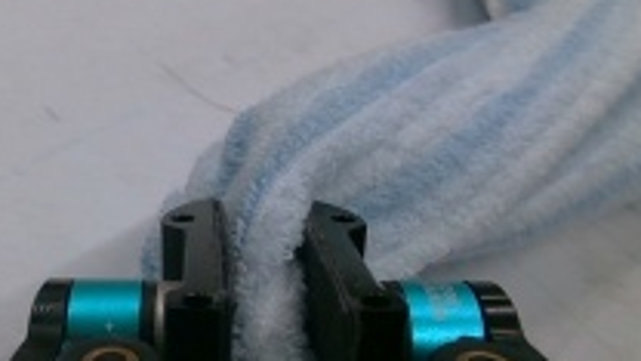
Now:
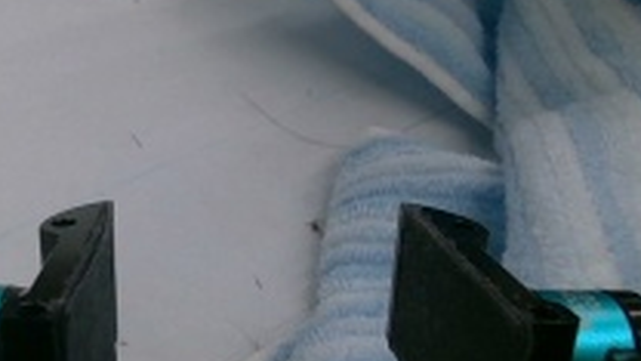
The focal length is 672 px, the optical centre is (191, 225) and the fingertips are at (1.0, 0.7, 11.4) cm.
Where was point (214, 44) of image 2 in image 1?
[133, 12]
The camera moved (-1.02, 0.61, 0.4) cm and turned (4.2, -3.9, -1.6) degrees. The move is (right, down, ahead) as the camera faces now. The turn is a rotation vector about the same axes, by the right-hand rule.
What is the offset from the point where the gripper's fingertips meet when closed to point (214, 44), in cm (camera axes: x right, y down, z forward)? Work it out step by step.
Match in image 1: (133, 12)
Lens distortion: small
With the camera's turn undone = (133, 12) rotated by (-4.2, 3.9, 1.6) degrees = (185, 65)
Shift in x = 185 - 214 = -29 px
Pixels from centre = 185 - 191 = -6 px
Depth = (focal length * move right - pixels from centre * move ahead) / shift = (672 * (-1.02) - (-6) * 0.4) / (-29) = (-685.44 - (-2.4)) / (-29) = -683.04 / (-29) = 23.6 cm
Right of the camera = (x - centre x) * depth / focal length = (214 - 191) * 23.6 / 672 = 0.8 cm
Down from the camera = (y - centre y) * depth / focal length = (44 - 225) * 23.6 / 672 = -6.4 cm
From the fingertips = (right, down, depth) - fingertips = (0.8, -6.4, 23.6) - (1.0, 0.7, 11.4) = (-0.2, -7.1, 12.2) cm
Between the fingers? no
